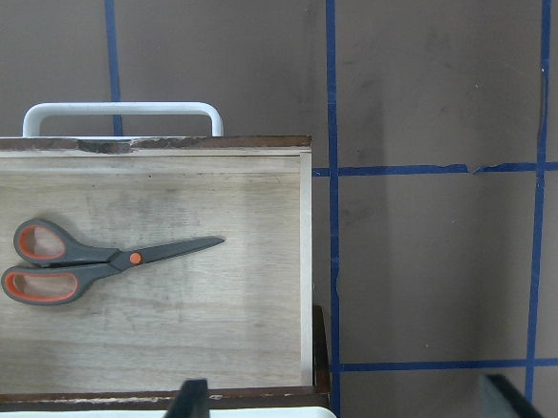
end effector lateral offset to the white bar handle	Left: 9.3 in.
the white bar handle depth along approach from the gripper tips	8.7 in.
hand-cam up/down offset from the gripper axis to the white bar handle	Up: 5.2 in.
